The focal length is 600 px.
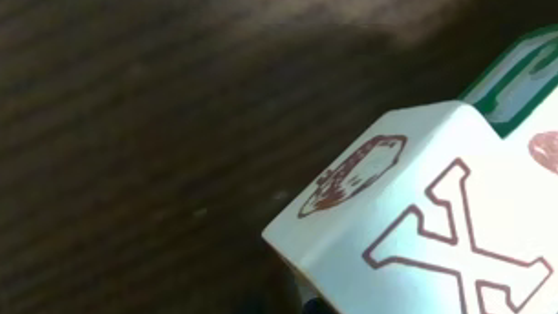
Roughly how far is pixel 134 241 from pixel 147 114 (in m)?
0.021

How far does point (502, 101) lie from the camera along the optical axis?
0.090 meters

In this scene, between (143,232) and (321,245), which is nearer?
(321,245)

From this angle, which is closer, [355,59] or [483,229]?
[483,229]

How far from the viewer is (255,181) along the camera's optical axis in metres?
0.101

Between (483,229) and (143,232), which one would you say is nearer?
(483,229)

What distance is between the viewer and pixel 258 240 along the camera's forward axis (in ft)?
0.333

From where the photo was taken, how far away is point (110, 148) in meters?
0.097

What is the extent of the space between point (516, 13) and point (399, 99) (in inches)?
1.13

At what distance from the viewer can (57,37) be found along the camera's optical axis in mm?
95

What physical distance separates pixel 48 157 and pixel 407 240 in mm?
58

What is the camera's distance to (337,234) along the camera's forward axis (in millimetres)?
75

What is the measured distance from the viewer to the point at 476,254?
0.077 meters

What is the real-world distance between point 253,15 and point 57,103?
0.035 meters

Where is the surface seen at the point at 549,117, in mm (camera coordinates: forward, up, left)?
(80, 5, -37)

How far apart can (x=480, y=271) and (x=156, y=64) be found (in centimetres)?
5.9

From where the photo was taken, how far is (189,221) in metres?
0.100

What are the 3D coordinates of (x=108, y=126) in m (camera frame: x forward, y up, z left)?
(0.097, 0.005, 0.028)

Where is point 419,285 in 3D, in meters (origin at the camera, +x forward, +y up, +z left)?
(0.075, -0.016, -0.018)

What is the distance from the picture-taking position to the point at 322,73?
10.3 centimetres

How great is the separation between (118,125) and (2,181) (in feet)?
0.065
